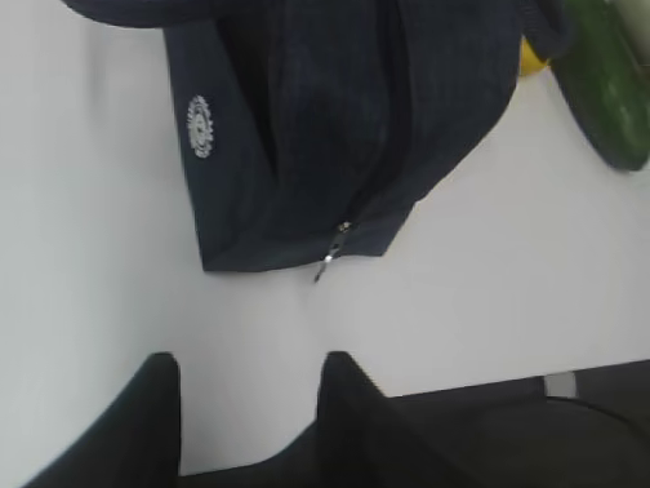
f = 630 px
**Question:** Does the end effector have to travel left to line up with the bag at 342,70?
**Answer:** No

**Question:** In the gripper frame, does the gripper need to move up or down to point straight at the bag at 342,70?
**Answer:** You'd move up.

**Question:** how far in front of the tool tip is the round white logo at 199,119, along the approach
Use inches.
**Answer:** 10.0 inches ahead.

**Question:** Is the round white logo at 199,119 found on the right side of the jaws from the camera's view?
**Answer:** No

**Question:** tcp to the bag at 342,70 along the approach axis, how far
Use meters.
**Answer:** Around 0.153 meters to go.

